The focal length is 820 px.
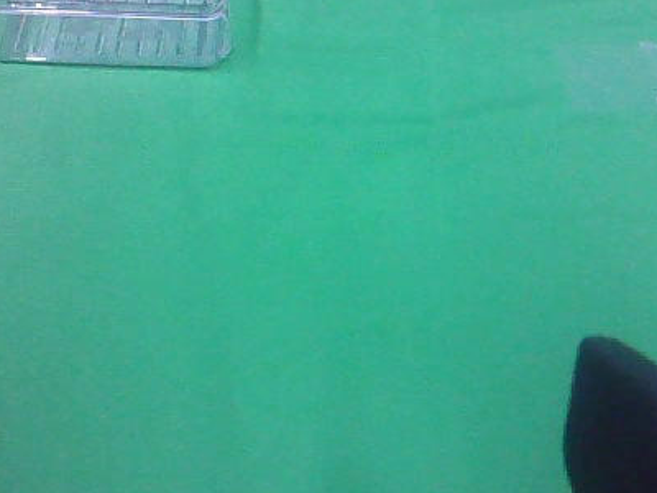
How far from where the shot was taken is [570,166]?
0.399 metres

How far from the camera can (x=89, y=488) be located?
1.034 feet

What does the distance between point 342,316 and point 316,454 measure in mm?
59

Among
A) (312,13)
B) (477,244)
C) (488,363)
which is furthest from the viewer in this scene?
(312,13)

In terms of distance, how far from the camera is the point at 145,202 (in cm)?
37.8

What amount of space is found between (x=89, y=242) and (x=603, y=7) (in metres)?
0.303

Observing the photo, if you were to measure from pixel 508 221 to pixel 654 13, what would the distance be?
0.165 metres

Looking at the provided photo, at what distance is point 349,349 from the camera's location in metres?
0.347

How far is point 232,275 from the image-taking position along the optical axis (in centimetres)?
36.2

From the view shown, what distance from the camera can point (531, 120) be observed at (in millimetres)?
412

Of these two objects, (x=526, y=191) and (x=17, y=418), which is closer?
(x=17, y=418)

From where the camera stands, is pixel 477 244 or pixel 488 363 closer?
pixel 488 363

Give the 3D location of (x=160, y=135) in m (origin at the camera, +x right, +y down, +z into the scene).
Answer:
(-0.083, -0.054, 0.398)

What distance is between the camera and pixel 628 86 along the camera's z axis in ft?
1.398

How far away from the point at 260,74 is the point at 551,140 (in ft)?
0.490

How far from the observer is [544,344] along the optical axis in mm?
353

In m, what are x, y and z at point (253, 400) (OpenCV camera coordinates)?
(-0.030, 0.061, 0.335)

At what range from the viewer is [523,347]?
35.2 centimetres

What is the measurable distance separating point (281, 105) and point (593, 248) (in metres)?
0.162

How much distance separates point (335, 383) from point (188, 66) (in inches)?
7.32

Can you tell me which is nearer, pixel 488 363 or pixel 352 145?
pixel 488 363

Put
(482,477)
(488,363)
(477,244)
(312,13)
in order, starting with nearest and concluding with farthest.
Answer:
(482,477)
(488,363)
(477,244)
(312,13)

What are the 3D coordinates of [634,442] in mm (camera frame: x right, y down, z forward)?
(38, 24, 109)
